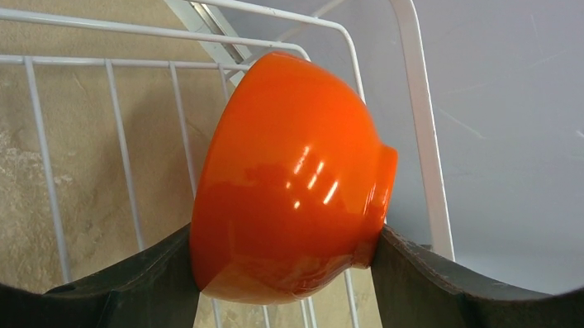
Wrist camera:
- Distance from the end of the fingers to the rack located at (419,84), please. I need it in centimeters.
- I'd put it at 9.8cm.
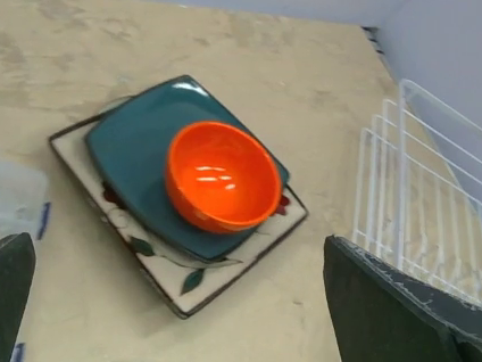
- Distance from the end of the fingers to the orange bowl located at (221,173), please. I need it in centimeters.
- I'd put it at 33.6cm.
